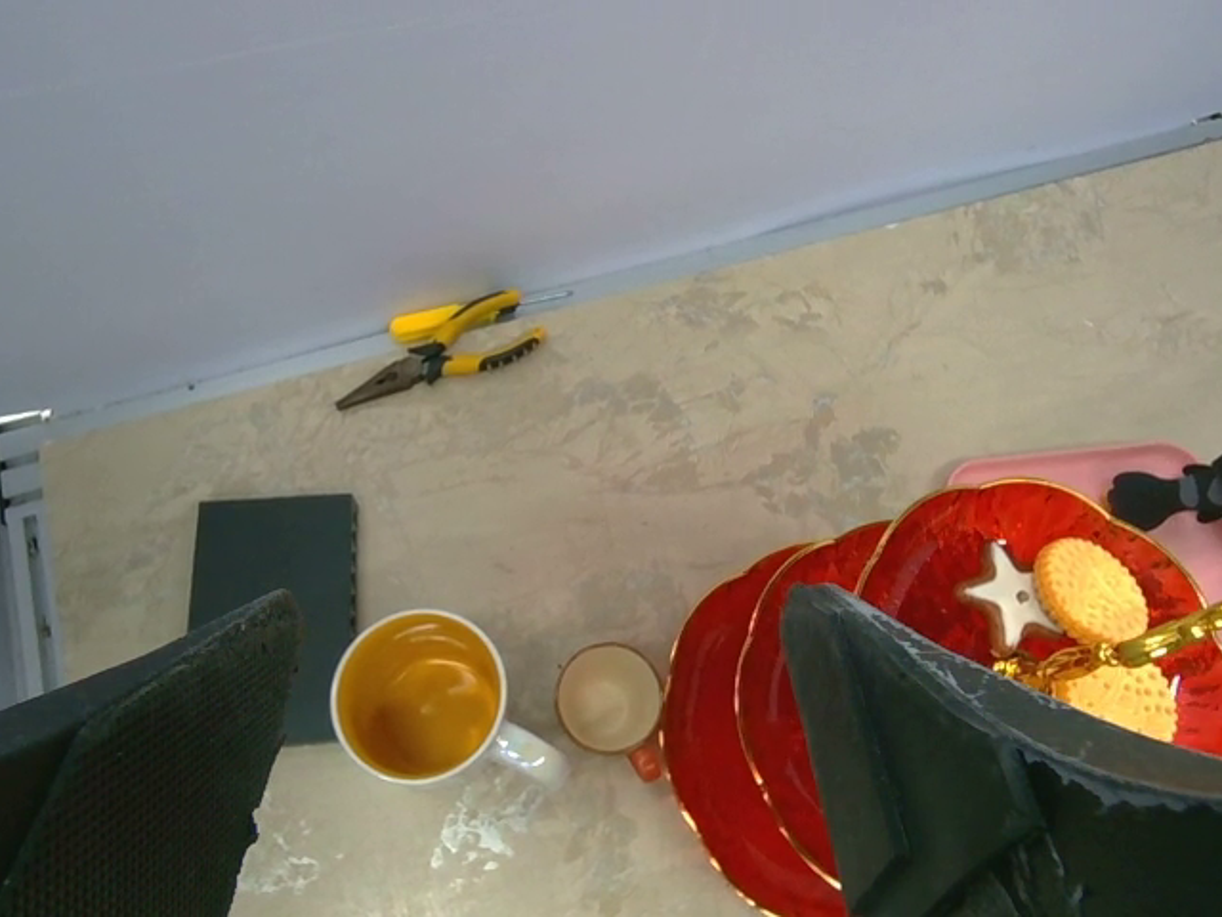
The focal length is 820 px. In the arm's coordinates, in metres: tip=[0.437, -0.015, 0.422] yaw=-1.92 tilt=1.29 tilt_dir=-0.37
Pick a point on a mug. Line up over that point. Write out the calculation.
Mug: at (611, 696)
Spot straight below the gripper: (535, 777)
Offset right in the image ≈ 0.049 m
Offset up in the image ≈ 0.058 m
Image right, in the arm's axes = (cos(yaw), sin(yaw)) = (cos(-1.92), sin(-1.92)) = (-0.342, -0.940)
Image up, in the arm's axes = (-sin(yaw), cos(yaw)) = (0.940, -0.342)
Move = offset right × image right + offset up × image up = 0.049 × (-0.342, -0.940) + 0.058 × (0.940, -0.342) = (0.038, -0.066) m
Goal = tip + move = (0.437, -0.015) + (0.038, -0.066) = (0.475, -0.081) m
Distance to move = √(0.038² + (-0.066)²) = 0.076 m
Lined up before moving (within 0.02 m)? 0.076 ≥ 0.02, so no
